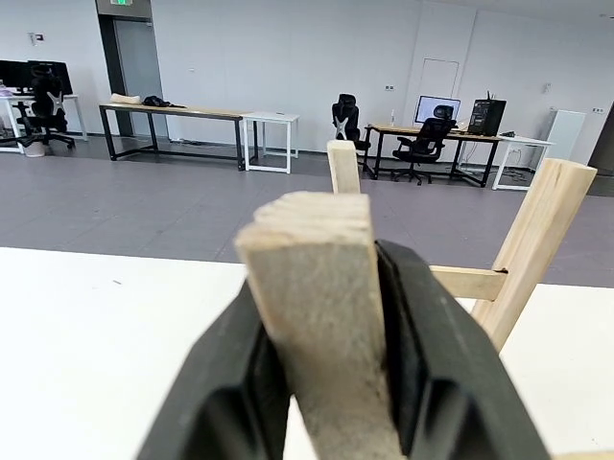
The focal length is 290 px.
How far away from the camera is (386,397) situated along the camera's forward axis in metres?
0.066

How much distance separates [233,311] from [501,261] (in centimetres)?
23.6

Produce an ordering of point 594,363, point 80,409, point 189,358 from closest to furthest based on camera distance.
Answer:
point 189,358 → point 80,409 → point 594,363

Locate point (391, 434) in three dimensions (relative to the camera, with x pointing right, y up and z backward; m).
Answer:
(0.016, -0.046, -0.071)

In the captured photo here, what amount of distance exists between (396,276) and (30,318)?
0.462 metres

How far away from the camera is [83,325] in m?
0.339

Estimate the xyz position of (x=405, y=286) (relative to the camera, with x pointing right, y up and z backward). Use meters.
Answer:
(0.018, -0.009, -0.064)

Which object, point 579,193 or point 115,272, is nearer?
point 579,193

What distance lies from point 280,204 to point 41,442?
0.314m

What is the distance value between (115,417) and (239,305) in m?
0.282

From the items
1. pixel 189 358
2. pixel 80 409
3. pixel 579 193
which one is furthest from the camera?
pixel 80 409

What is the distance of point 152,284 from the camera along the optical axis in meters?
0.413

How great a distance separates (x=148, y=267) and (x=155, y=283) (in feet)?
0.152

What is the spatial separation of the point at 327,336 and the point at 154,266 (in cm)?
47.1

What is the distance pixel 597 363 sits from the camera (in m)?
0.348

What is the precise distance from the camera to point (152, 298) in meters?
0.387

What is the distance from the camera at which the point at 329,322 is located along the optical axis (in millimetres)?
60

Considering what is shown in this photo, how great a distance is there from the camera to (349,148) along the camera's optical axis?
168mm

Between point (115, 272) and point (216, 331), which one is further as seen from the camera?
point (115, 272)

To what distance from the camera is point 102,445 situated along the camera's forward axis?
23.2 centimetres

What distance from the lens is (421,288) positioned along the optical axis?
0.064 meters

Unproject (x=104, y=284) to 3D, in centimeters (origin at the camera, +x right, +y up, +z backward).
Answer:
(-30.8, -5.5, -40.5)
